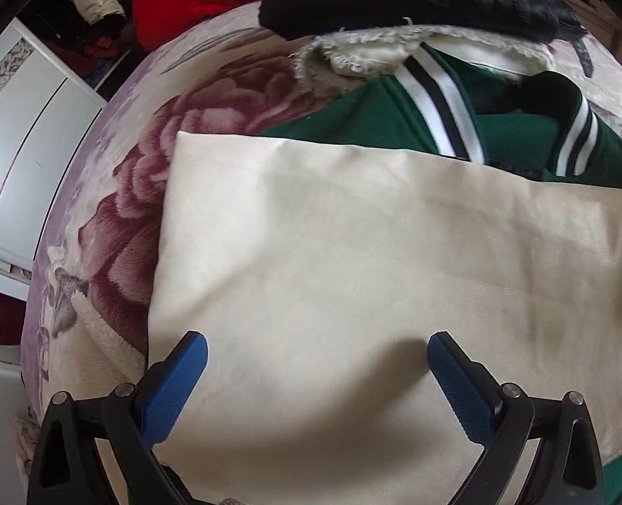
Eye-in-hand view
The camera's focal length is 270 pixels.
### Depth to the surface at x=176, y=115, please. Answer in inches. Digits only.
11.1

### Is there a green varsity jacket in this image? Reply YES or NO.
YES

